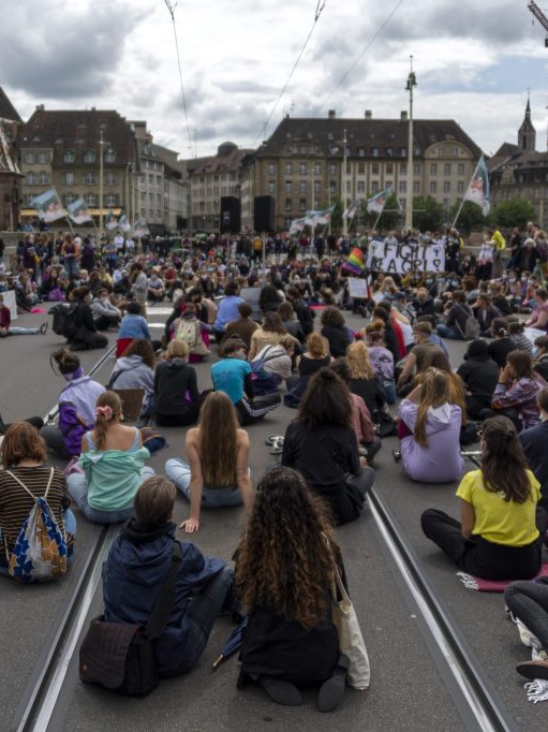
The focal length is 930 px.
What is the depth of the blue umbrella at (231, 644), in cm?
511.3
